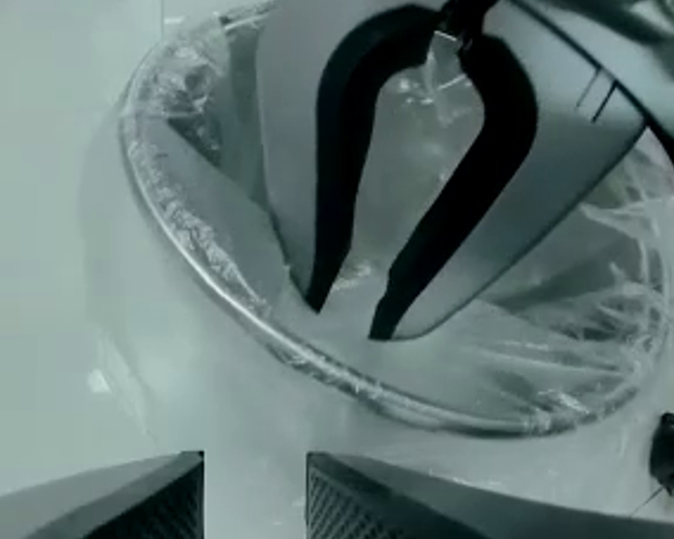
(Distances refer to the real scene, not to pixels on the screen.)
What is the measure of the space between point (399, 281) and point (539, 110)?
0.229 feet

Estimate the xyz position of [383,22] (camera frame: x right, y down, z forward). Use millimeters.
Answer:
(17, -74, 99)

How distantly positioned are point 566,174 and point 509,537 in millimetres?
99

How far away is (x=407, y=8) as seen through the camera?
94mm

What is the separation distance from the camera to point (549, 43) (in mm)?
88

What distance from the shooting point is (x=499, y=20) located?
90 mm

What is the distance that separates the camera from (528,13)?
86 mm

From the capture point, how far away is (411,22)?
9.8cm

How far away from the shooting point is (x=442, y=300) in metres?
0.128

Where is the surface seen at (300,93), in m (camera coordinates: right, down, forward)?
(-0.010, -0.057, 0.111)

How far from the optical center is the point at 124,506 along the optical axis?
0.051 metres

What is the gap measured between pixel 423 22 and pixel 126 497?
0.471ft

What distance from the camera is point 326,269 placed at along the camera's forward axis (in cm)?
13.1

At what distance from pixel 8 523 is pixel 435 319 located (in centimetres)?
13.2

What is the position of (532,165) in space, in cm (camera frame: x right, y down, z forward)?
(6.1, -3.2, 10.7)

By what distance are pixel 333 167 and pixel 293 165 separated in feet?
0.045

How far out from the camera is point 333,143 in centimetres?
11.7
